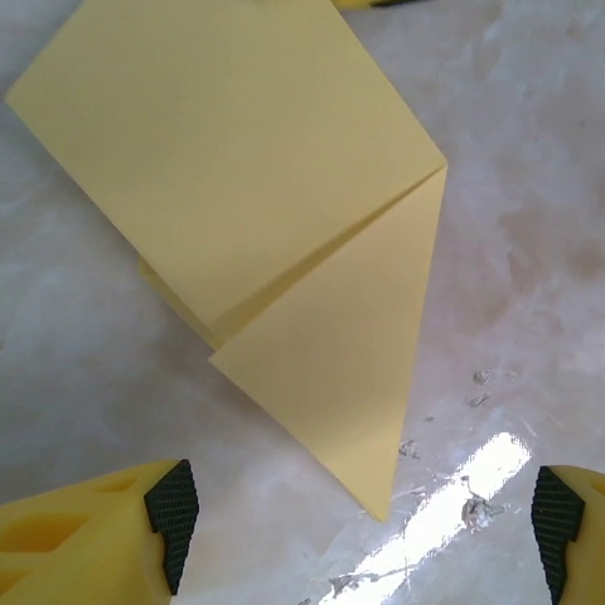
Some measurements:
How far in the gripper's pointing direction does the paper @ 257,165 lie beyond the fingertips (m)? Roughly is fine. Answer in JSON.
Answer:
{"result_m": 0.08}
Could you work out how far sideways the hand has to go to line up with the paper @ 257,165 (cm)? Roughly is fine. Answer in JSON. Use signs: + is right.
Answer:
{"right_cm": -3}
